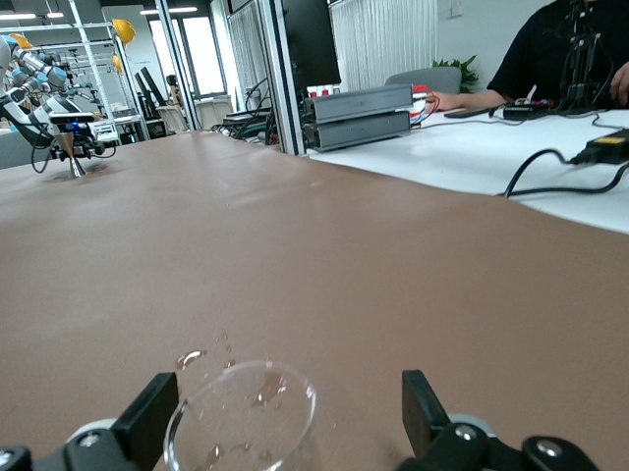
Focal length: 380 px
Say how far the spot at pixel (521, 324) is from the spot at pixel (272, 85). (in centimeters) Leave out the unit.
68.6
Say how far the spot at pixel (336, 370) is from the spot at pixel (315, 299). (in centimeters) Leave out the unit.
8.1
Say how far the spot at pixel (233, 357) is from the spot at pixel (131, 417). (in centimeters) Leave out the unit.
13.7
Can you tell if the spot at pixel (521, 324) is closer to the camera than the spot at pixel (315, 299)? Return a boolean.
true
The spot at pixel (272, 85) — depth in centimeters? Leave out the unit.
77.5
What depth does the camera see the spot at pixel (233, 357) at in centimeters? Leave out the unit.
24.9
